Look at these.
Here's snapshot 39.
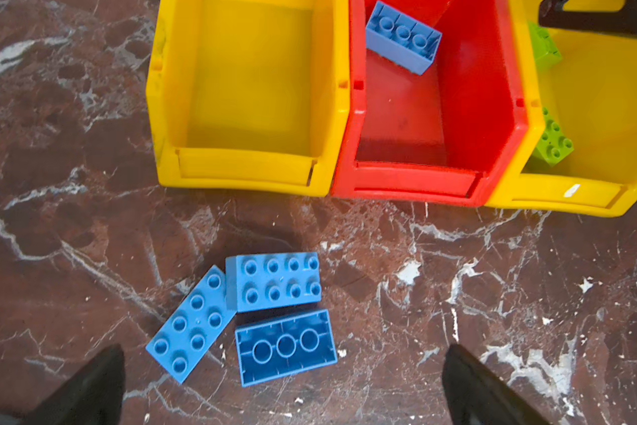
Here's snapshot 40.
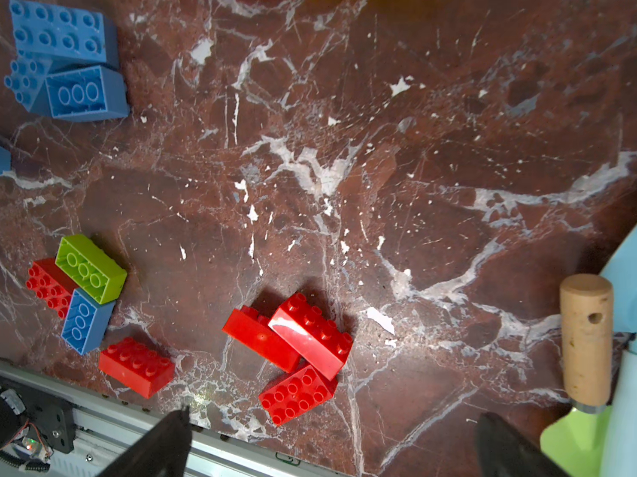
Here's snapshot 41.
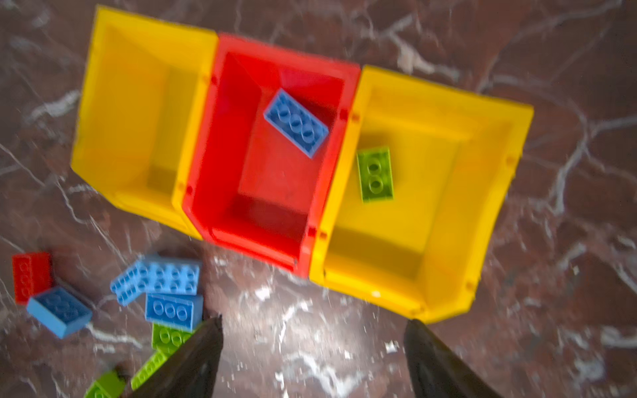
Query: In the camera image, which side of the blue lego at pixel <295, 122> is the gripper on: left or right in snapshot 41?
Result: Right.
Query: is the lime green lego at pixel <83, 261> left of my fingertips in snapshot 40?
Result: Yes.
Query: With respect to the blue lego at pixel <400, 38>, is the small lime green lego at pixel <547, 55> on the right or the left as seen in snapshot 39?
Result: Right.
